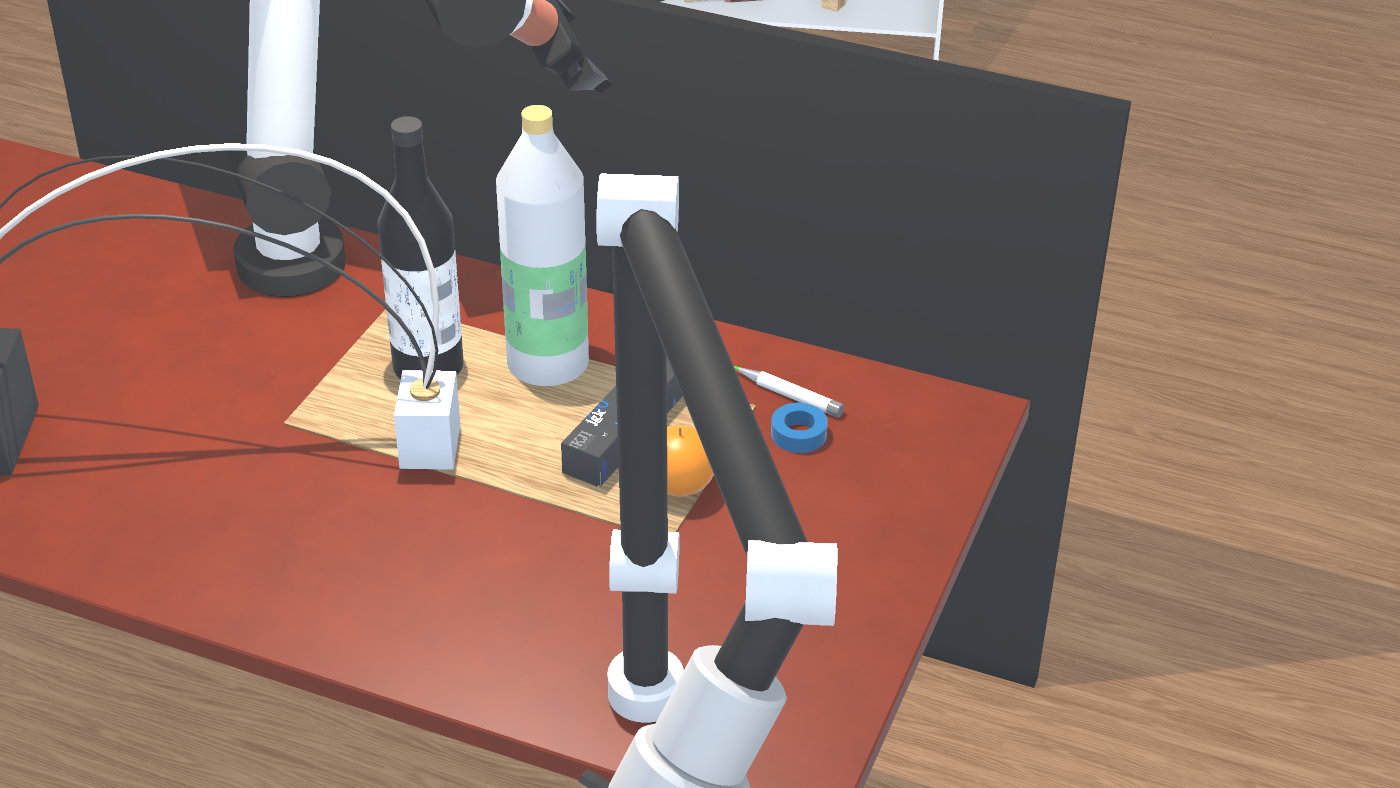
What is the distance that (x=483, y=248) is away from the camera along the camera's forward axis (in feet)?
9.229

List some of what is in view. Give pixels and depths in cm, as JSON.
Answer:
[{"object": "marker", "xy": [793, 391], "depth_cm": 223.8}]

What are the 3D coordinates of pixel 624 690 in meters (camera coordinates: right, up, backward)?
(-0.067, -0.262, -1.881)

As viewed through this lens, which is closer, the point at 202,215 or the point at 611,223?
the point at 611,223

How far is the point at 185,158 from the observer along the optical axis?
2.926m

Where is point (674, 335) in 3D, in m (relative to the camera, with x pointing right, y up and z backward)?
(-0.017, 0.040, -1.455)

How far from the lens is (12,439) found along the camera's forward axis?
213.8 centimetres

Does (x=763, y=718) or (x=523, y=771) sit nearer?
(x=763, y=718)

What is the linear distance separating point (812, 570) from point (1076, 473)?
78.31 inches

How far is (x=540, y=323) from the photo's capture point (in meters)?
2.203

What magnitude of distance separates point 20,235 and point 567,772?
1.027m

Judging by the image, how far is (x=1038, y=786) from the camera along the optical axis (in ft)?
9.113

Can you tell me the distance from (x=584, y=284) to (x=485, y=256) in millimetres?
634

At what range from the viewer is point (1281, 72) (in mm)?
4171

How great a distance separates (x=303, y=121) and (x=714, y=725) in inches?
44.93

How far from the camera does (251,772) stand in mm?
2782

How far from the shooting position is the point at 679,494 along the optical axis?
2102 mm

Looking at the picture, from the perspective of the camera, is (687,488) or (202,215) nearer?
(687,488)
